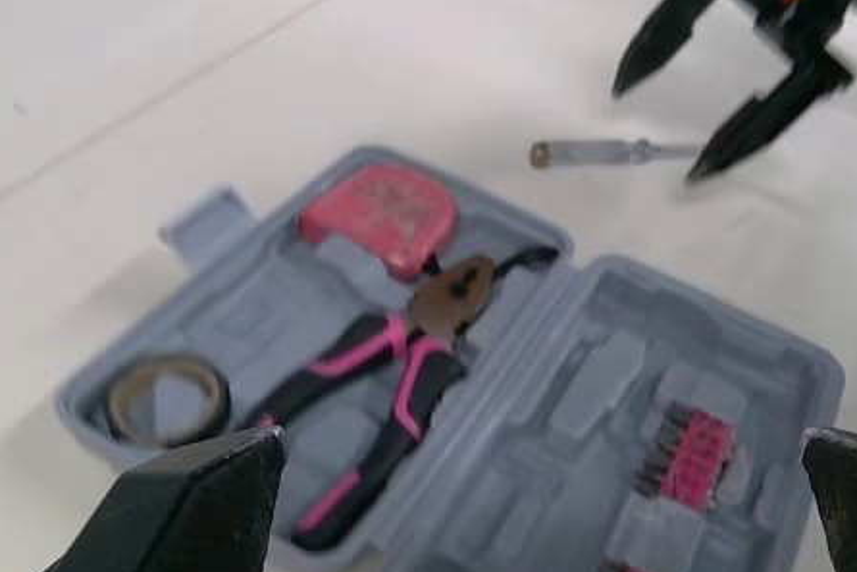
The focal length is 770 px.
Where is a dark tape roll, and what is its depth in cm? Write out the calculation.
Pixel: (153, 368)
Endpoints: (104, 401), (230, 401)
Apparent span = 230 − 104 = 126 px
True span ≈ 4.3 cm
Distance from the camera = focal length × true span / apparent span = 770 × 4.3 / 126 = 26.3 cm
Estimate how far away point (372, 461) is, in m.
0.265
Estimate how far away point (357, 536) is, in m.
0.246
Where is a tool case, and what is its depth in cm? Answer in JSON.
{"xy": [517, 503], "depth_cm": 27.1}
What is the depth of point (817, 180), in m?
0.451
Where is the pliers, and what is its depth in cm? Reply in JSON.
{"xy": [422, 334], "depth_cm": 30.6}
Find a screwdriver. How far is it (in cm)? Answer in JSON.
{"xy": [545, 155], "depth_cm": 41.1}
